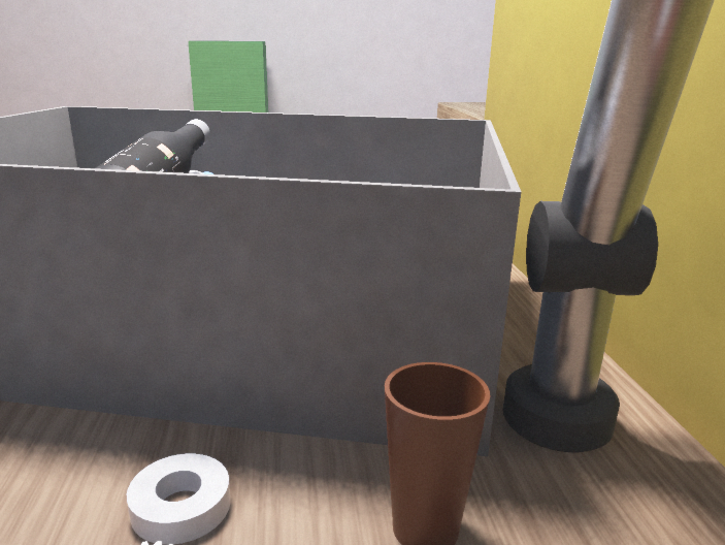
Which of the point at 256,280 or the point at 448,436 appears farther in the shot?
the point at 256,280

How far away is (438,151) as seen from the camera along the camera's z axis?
0.787 m

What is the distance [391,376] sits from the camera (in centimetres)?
37.7

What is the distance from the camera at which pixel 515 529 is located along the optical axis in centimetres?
40.8

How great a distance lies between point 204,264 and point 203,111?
1.410 ft

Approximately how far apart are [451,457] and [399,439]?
0.032 m

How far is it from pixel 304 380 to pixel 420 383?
0.121m

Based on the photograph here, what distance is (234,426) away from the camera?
1.665 feet

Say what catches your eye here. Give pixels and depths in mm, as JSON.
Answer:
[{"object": "cup", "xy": [432, 450], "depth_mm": 345}]

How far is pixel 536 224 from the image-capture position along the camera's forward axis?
0.473 m

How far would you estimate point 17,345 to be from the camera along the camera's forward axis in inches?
20.12

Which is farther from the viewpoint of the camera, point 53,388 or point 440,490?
point 53,388

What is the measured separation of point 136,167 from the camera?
54.0 cm

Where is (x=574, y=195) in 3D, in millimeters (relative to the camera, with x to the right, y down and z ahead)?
(152, -55, 426)

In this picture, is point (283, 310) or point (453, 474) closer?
point (453, 474)

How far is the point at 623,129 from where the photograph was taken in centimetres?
38.1

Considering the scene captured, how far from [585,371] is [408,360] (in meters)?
0.146

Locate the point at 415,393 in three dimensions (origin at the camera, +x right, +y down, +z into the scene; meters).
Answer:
(0.036, 0.082, 0.396)
